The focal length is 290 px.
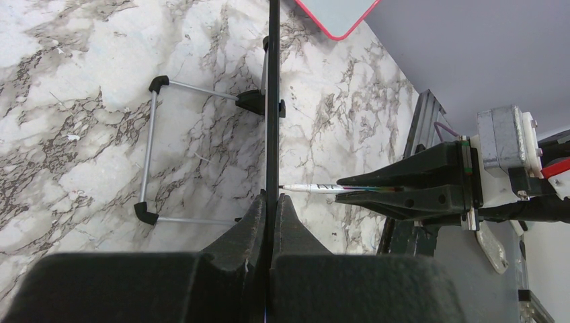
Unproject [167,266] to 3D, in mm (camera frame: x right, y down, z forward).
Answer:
(-14, 12, 33)

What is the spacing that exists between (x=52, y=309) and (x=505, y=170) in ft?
0.764

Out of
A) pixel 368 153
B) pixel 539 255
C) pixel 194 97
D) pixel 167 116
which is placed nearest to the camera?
pixel 167 116

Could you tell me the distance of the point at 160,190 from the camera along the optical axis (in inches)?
11.36

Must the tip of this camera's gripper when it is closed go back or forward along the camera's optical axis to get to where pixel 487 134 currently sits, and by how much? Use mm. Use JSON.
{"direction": "forward", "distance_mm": 42}

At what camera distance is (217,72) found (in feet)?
1.227

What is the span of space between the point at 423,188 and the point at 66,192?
0.317 meters

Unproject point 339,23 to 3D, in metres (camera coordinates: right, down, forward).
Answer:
(0.091, -0.247, 0.507)

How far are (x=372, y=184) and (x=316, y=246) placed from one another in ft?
0.763

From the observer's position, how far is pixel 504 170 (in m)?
0.191

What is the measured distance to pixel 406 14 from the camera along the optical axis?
680 mm

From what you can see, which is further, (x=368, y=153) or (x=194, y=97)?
(x=368, y=153)

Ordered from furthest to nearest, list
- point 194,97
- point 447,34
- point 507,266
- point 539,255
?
1. point 539,255
2. point 507,266
3. point 447,34
4. point 194,97

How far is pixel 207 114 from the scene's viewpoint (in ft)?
1.136

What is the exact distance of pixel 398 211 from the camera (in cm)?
29.5

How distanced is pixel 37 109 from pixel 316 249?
0.284m

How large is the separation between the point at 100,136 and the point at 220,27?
0.225m

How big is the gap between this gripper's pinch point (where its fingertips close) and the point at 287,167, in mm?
251

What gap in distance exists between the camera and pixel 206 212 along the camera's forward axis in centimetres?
31.2

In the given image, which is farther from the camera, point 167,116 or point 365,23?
point 365,23

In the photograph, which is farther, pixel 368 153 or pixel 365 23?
pixel 365 23

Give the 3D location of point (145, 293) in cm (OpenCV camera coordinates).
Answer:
(-1.6, 1.4, 3.2)

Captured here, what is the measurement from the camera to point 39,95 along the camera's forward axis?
0.814ft

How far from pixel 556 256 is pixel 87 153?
124.0 cm

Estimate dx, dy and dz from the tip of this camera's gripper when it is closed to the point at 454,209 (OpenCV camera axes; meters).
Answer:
(0.139, 0.016, 0.079)

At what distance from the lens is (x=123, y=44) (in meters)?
0.307

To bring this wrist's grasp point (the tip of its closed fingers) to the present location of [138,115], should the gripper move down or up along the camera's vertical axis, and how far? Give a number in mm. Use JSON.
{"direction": "up", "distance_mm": 69}
